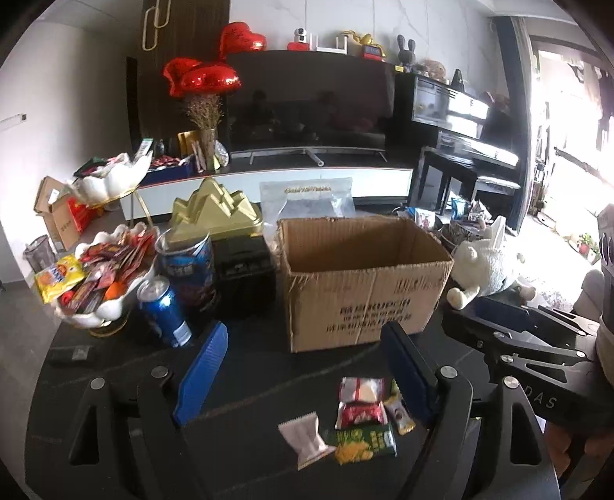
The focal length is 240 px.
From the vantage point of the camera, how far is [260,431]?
23.5 centimetres

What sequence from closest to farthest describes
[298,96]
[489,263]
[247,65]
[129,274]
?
[129,274], [489,263], [247,65], [298,96]

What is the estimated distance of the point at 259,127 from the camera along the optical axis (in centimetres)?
142.3

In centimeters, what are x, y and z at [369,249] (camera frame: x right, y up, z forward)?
(11.5, 0.1, 42.9)

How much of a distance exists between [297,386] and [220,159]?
1429mm

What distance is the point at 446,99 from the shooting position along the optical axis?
4.457 ft

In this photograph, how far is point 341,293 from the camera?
280 millimetres

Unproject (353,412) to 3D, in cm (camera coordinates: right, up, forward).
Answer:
(5.9, -20.1, 24.6)

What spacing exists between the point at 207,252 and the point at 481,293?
55.6cm

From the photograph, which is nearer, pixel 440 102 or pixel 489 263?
pixel 489 263

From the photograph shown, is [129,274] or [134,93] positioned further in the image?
[134,93]

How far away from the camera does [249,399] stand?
273 millimetres

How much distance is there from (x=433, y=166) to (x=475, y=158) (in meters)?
0.469

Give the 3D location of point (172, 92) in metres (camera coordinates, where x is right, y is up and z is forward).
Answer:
(-0.849, 1.020, 1.109)

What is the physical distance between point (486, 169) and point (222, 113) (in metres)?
2.011

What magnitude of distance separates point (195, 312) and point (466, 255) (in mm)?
554

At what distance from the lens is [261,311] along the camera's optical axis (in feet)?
1.344

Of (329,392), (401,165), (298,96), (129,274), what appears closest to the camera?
(329,392)

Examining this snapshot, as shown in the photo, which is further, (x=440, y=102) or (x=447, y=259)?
(x=440, y=102)

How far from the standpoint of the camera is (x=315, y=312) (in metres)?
0.291

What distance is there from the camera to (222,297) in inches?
16.52

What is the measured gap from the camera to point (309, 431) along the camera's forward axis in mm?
224

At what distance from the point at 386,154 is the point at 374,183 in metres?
0.405
